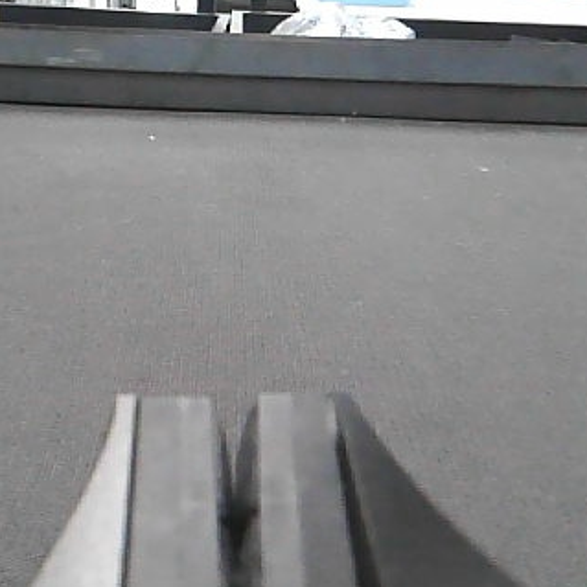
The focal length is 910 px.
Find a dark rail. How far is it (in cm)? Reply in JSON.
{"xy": [232, 69], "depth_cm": 93.2}
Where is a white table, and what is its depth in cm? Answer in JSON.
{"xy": [527, 6], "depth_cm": 216.6}
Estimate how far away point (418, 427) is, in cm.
41.9
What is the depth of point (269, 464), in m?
0.100
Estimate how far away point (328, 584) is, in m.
0.085
